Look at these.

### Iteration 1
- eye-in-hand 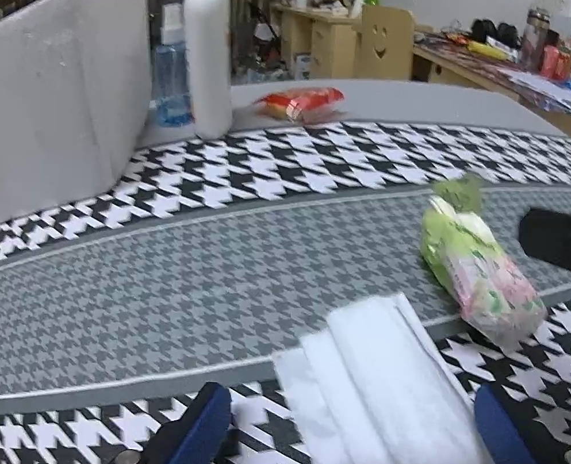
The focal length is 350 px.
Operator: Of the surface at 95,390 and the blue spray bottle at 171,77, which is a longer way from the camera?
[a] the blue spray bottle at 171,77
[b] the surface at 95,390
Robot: a
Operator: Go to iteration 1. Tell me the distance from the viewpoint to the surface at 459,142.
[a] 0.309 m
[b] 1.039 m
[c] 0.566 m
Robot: a
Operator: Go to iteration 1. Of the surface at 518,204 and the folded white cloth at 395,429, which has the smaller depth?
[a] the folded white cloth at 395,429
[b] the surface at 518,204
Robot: a

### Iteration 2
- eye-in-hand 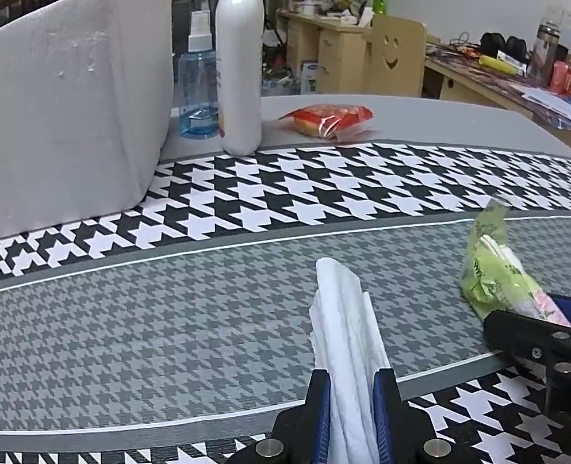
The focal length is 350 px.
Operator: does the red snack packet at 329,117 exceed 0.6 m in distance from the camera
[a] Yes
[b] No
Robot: b

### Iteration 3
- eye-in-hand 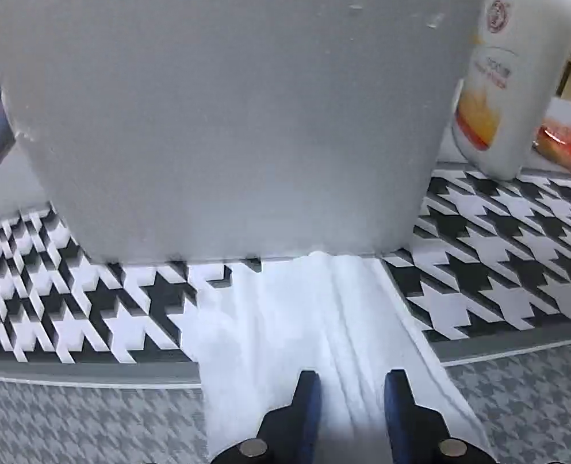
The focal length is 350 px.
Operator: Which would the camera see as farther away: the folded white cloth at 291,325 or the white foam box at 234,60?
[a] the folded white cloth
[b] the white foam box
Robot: a
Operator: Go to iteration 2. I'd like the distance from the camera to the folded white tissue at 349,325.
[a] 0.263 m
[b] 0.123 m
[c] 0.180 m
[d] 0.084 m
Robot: b
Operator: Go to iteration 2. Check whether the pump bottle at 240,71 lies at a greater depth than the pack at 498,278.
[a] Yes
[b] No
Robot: a
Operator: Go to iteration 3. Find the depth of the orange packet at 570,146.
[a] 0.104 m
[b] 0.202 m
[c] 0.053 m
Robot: b
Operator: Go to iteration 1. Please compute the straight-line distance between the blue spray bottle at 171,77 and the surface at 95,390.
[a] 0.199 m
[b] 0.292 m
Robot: b
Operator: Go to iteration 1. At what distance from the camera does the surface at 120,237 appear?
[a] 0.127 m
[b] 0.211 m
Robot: b
